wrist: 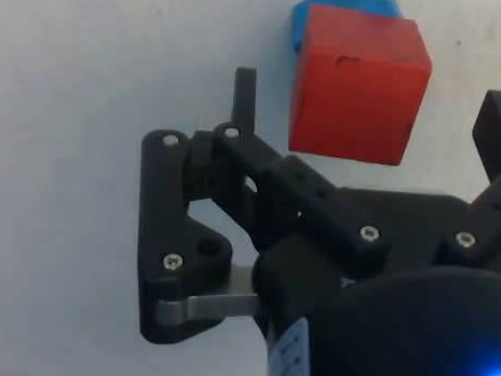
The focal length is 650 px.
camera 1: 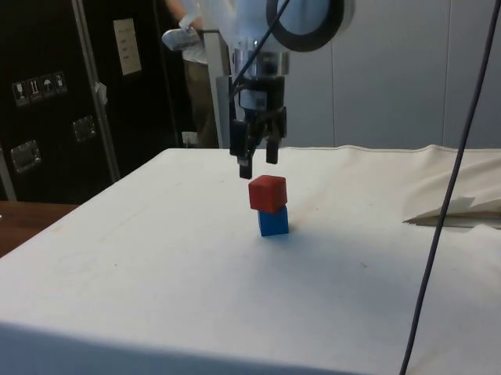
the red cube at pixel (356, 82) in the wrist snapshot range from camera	24.9 centimetres
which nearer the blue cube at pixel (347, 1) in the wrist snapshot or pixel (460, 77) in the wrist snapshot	the blue cube at pixel (347, 1) in the wrist snapshot
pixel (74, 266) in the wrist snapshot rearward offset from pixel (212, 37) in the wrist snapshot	10.7 centimetres
